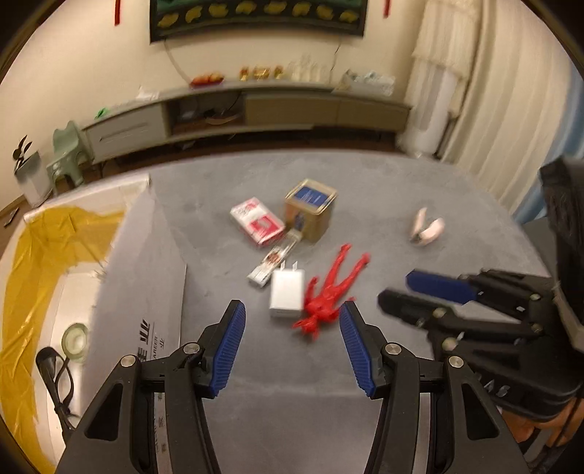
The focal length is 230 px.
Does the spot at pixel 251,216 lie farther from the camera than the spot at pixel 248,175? no
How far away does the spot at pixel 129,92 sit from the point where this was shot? 0.973 m
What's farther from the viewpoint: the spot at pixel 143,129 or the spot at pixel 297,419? the spot at pixel 143,129
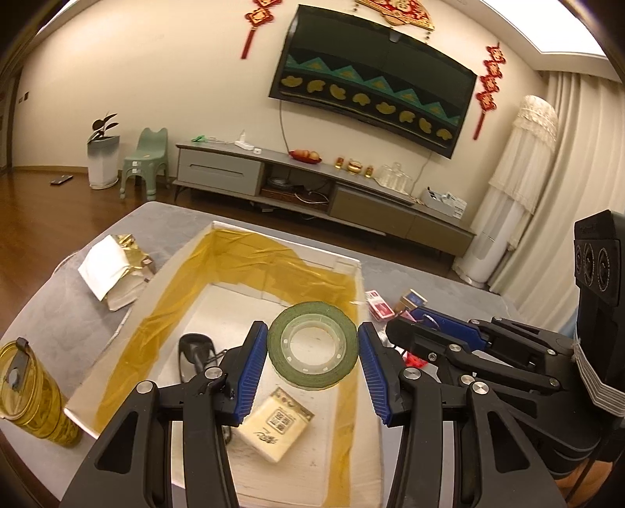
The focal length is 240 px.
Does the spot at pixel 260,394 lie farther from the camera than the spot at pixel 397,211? no
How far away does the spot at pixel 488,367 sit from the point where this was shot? 0.079 m
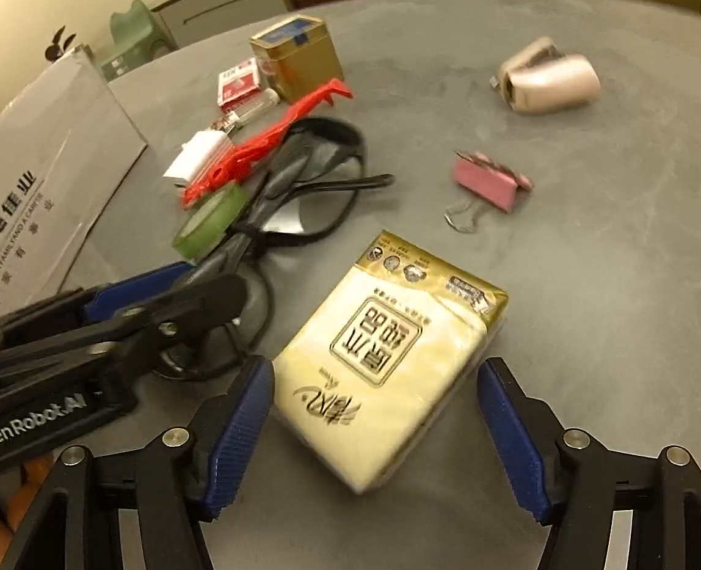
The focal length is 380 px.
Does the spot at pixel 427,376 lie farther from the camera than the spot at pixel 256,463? no
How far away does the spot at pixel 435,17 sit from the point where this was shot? 0.280 m
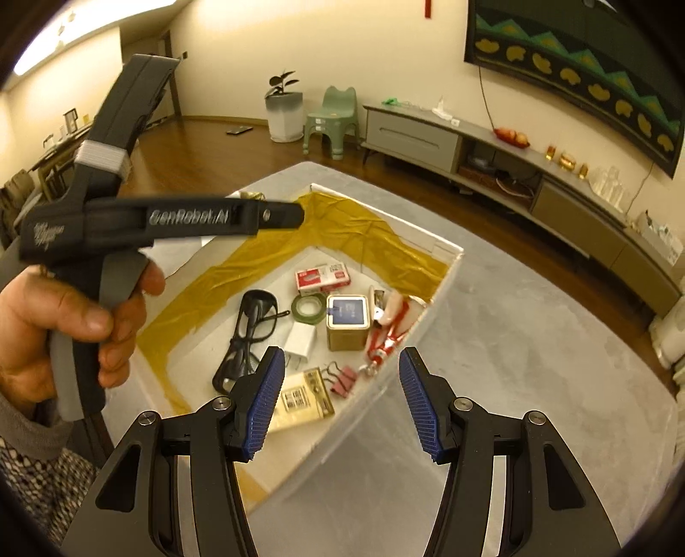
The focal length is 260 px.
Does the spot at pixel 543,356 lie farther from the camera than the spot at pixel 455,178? no
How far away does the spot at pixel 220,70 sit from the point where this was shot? 2.273 m
